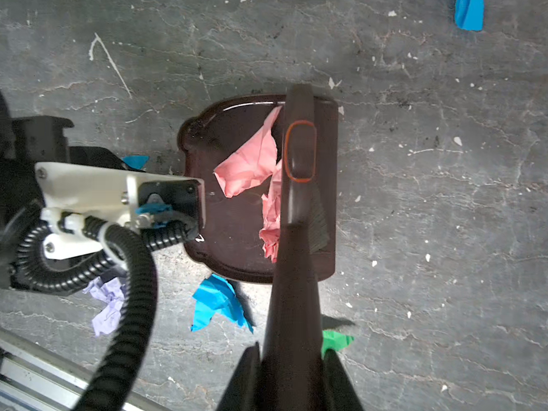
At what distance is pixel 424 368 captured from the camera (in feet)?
0.905

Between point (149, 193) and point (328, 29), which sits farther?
point (328, 29)

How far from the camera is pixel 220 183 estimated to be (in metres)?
0.264

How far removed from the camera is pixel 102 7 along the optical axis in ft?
0.943

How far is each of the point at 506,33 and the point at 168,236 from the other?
31.1 cm

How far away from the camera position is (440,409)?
0.278 m

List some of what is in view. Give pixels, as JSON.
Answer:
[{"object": "brown brush", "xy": [297, 209]}]

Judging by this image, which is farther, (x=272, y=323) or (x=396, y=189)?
(x=396, y=189)

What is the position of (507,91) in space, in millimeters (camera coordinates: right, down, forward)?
(207, -95, 236)

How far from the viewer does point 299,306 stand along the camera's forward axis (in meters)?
0.097

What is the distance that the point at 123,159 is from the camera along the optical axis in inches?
11.80

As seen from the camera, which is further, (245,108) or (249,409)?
(245,108)

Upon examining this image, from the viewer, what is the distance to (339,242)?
27.6 cm

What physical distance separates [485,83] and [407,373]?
0.882 feet

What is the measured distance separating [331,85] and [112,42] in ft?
0.731

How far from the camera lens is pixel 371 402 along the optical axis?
0.947 ft

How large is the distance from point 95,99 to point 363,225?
29.9cm

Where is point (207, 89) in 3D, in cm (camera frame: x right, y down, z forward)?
(-6.5, -10.7, 28.0)
